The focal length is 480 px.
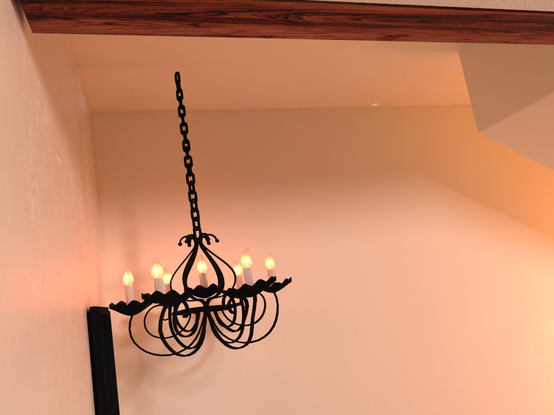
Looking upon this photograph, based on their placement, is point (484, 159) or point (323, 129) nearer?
point (323, 129)

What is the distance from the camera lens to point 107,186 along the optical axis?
2059mm

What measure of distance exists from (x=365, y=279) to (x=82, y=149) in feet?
4.44

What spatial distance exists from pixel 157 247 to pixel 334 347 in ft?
2.99

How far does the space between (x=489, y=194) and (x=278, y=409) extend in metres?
1.55

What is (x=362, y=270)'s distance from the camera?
228 cm

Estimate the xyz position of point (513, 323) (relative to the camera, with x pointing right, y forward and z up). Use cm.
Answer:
(120, 243, -49)

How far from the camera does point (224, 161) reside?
2.22 m

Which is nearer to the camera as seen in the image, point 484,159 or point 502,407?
point 502,407

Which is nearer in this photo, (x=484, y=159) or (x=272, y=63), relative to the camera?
(x=272, y=63)

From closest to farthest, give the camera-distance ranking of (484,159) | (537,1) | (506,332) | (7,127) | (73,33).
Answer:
(7,127) → (73,33) → (537,1) → (506,332) → (484,159)

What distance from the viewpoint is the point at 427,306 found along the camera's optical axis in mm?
2327

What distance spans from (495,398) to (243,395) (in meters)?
1.25

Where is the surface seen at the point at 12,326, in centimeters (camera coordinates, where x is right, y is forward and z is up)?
(-34, 61, -13)

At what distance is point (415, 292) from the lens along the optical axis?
2.33 metres

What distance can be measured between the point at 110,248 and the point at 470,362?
1.77 meters

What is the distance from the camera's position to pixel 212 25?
37.7 inches

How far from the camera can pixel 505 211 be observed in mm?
2552

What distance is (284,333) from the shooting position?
83.9 inches

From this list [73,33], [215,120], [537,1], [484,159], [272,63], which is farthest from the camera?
[484,159]

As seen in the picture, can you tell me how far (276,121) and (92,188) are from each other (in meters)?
0.93

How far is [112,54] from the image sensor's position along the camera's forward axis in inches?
66.4

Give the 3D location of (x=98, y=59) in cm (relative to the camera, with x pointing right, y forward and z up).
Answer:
(-63, 171, 60)
